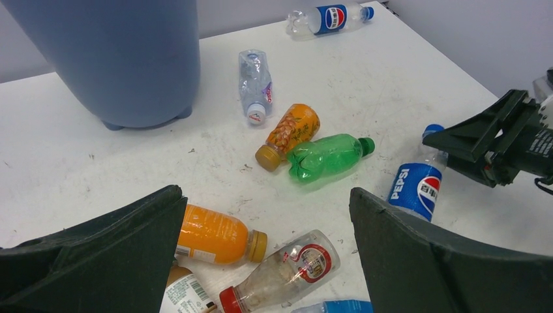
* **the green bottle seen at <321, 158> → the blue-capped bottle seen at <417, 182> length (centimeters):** 13.2
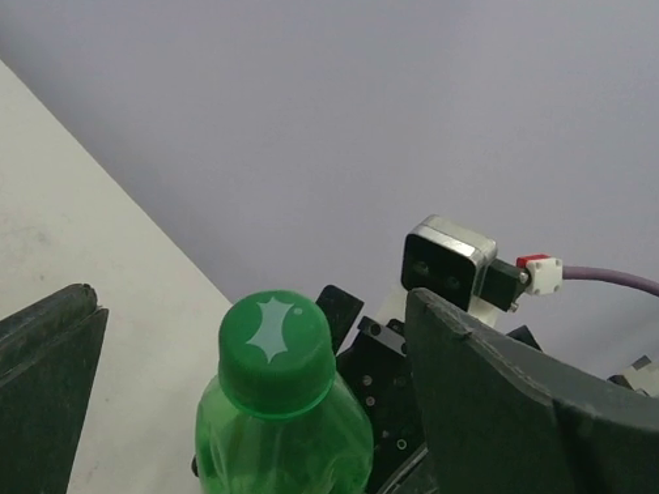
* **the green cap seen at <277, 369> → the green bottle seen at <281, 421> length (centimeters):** 2.3
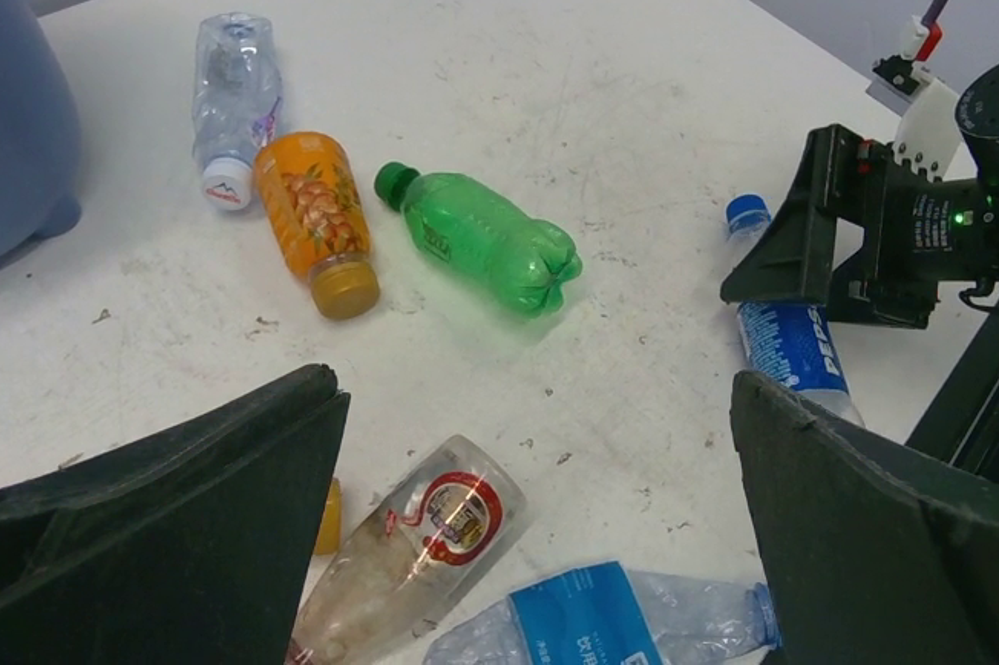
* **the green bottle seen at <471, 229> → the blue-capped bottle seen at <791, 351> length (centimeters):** 21.6
